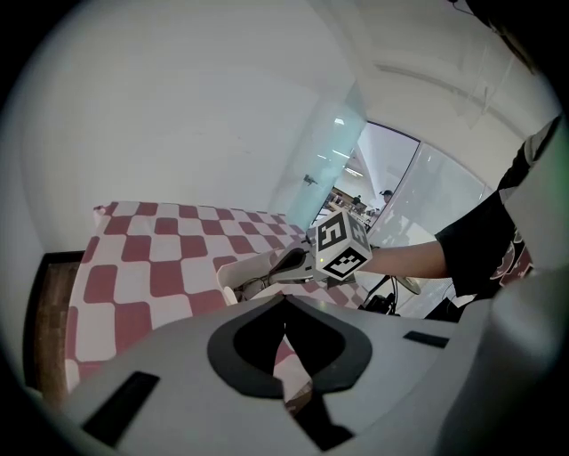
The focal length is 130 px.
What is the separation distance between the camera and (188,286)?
21.9cm

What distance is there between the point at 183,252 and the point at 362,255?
0.366 m

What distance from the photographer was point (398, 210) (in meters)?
1.532

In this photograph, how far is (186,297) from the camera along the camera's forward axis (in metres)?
0.199

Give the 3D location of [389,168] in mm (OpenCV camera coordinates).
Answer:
(2050, -1151, 2051)

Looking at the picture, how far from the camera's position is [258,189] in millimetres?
1302

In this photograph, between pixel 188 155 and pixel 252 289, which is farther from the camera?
pixel 188 155

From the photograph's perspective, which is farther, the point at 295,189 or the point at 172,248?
the point at 295,189

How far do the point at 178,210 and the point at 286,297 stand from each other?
1.570 feet

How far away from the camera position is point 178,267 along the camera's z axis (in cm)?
23.9

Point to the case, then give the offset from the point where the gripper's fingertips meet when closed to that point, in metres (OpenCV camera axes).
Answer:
(241, 272), offset (-0.101, 0.044, 0.175)

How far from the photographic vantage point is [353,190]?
9.734ft

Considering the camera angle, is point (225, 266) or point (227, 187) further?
point (227, 187)

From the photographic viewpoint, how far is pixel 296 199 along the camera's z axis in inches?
67.11

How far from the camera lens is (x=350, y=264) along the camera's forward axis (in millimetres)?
180

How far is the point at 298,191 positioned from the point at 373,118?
1787 mm

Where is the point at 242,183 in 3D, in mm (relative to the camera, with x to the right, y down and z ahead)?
(-372, -409, 1164)

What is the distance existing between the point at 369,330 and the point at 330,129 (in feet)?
6.084
